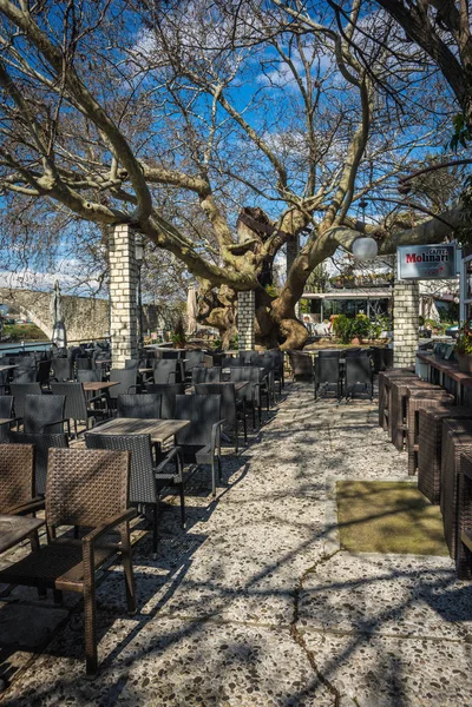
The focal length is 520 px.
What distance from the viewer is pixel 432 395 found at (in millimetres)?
5430

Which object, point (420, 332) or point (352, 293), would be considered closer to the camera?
point (420, 332)

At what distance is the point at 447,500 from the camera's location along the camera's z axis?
3656 millimetres

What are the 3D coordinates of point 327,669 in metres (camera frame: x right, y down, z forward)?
(0.43, 1.49, 2.44)

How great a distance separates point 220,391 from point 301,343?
34.6 ft

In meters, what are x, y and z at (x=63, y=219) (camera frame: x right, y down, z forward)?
(-4.54, -3.52, 13.66)

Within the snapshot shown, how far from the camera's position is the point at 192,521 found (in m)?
4.36

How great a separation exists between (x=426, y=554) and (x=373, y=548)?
14.1 inches

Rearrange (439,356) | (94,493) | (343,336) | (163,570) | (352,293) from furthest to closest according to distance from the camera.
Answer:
(352,293)
(343,336)
(439,356)
(163,570)
(94,493)

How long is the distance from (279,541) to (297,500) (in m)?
0.93

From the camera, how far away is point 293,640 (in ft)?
8.79

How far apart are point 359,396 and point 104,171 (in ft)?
24.2

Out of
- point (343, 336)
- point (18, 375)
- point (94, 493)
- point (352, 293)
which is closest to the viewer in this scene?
point (94, 493)

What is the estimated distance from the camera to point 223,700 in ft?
7.42

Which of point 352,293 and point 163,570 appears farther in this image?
point 352,293

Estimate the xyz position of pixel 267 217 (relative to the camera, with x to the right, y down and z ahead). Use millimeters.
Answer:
(1134, -4942, 18859)

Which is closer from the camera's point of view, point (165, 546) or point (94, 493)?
point (94, 493)

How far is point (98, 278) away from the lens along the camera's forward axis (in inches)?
680

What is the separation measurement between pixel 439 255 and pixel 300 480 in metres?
5.06

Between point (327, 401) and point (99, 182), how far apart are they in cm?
627

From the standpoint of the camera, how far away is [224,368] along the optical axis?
9.75 meters

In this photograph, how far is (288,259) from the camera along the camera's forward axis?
1927cm

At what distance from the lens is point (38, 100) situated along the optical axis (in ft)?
25.9
